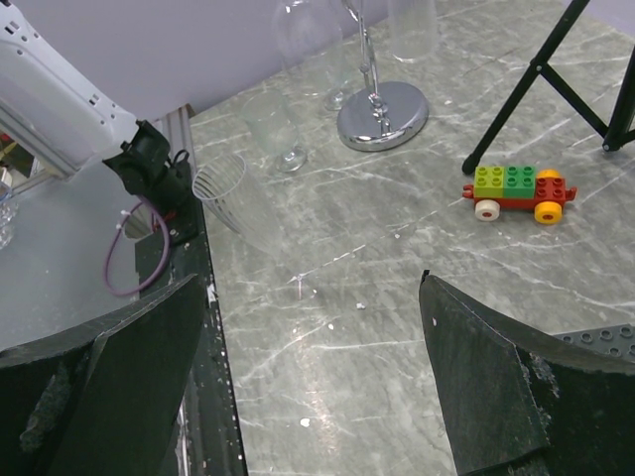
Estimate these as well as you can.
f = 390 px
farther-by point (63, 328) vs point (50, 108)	9.7cm
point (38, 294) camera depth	65.9cm
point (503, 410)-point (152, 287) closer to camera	point (503, 410)
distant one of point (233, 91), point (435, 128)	point (233, 91)
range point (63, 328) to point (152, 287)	15.9cm
